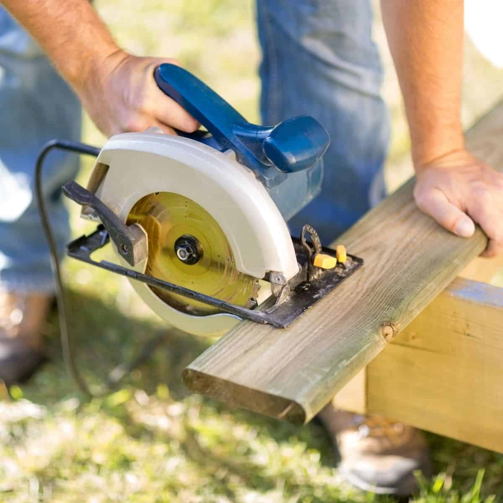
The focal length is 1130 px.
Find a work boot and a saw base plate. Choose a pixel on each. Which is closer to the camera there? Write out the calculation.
Work boot: pixel (377, 452), depth ≈ 136.5 cm
Saw base plate: pixel (261, 313), depth ≈ 103.4 cm
Depths: 103.4 < 136.5
Closer: saw base plate
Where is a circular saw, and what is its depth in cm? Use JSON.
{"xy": [211, 214], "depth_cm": 103.7}
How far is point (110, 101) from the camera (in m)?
1.127
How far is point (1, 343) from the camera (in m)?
1.579
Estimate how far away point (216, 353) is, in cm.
99.8
